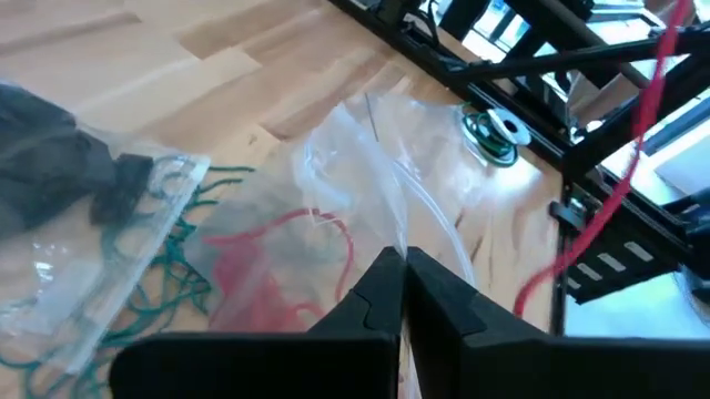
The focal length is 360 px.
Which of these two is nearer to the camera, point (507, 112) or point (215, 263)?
point (215, 263)

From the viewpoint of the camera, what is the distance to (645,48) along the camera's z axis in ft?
1.372

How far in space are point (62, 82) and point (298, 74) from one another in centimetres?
22.2

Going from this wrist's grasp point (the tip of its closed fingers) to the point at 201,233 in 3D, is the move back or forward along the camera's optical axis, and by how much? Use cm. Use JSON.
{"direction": "forward", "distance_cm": 15.2}

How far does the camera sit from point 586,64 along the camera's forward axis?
462 mm

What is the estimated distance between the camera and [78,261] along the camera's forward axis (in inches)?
8.59

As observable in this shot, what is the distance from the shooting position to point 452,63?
1.798ft

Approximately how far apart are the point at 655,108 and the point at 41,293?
62.5cm

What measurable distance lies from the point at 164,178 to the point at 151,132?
5.3 centimetres

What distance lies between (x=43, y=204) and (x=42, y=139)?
39mm

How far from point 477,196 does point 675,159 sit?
9.076 feet

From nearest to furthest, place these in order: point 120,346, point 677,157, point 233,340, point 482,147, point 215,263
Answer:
point 233,340
point 120,346
point 215,263
point 482,147
point 677,157

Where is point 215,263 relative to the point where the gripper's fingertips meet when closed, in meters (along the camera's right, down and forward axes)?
(-0.111, 0.024, 0.144)

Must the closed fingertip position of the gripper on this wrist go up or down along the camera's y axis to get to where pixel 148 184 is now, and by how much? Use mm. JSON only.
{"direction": "up", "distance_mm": 32}

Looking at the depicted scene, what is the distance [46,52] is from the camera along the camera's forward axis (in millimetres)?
295

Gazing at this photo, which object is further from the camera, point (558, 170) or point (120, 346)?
point (558, 170)

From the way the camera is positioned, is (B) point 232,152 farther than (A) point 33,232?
Yes

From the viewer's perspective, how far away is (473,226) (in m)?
0.398

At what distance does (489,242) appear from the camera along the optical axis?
395mm

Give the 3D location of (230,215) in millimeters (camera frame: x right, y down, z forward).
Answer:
(-100, 10, 279)

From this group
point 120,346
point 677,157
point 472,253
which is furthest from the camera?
point 677,157

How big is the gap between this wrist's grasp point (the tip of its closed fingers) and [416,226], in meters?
0.256

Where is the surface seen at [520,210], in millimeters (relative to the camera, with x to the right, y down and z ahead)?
(206, 10, 453)

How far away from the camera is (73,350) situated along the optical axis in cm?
19.3

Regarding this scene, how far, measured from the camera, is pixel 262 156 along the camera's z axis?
12.99 inches

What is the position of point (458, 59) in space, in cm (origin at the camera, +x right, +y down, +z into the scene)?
(16.2, -23.1, 57.7)

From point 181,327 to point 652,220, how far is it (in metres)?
0.654
